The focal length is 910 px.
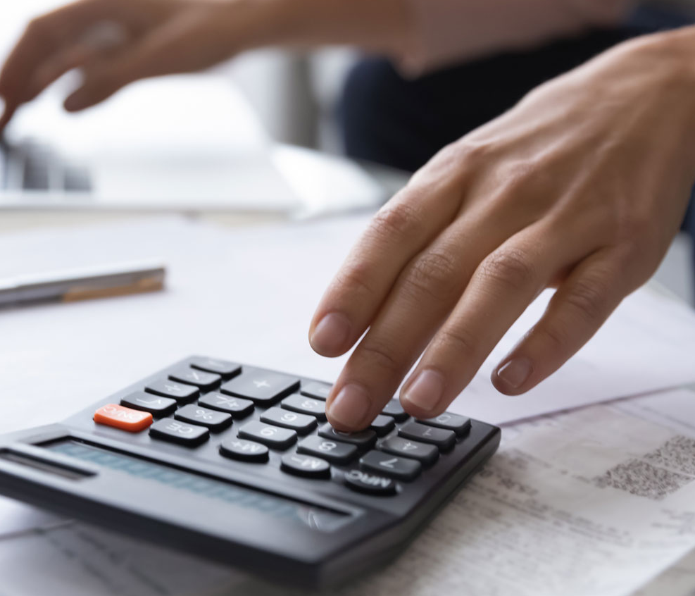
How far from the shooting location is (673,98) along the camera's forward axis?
0.46 metres

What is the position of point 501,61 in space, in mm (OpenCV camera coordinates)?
(185, -286, 1113)

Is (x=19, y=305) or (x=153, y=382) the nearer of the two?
(x=153, y=382)

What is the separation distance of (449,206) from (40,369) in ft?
0.64

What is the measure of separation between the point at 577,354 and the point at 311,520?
22 centimetres

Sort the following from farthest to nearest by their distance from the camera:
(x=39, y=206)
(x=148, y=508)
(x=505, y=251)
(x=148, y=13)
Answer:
(x=148, y=13), (x=39, y=206), (x=505, y=251), (x=148, y=508)

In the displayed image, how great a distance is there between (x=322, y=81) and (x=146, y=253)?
1308 millimetres

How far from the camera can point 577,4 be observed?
1070 mm

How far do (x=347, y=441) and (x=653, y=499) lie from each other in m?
0.11

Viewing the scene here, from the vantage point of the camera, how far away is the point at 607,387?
0.41 metres

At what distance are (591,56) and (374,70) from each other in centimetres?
26

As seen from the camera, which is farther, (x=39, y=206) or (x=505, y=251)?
(x=39, y=206)

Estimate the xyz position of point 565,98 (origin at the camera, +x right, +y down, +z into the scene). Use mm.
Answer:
(112, -103, 474)

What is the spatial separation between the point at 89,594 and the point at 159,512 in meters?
0.03

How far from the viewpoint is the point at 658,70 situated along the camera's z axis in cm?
48

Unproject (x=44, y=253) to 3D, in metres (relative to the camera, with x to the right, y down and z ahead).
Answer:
(-0.19, -0.03, 0.55)

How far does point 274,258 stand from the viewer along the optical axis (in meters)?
0.56

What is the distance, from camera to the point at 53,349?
419mm

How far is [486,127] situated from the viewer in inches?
18.5

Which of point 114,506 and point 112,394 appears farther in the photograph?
point 112,394

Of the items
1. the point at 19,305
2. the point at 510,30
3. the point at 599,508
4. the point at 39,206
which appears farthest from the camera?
the point at 510,30

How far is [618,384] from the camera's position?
1.36 ft

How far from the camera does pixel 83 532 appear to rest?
28 centimetres
